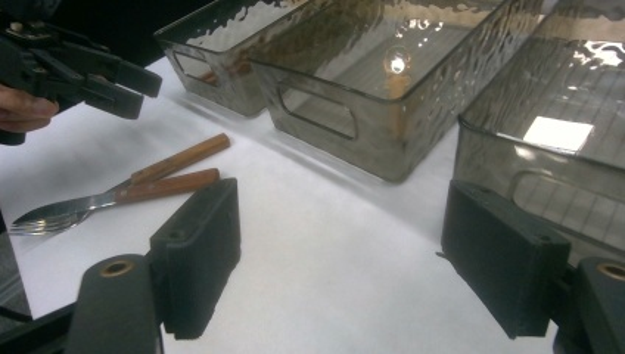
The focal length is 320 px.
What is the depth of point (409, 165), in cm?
23.6
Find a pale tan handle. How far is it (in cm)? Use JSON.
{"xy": [217, 143], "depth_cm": 31.3}
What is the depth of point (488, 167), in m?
0.166
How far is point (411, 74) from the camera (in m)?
0.336
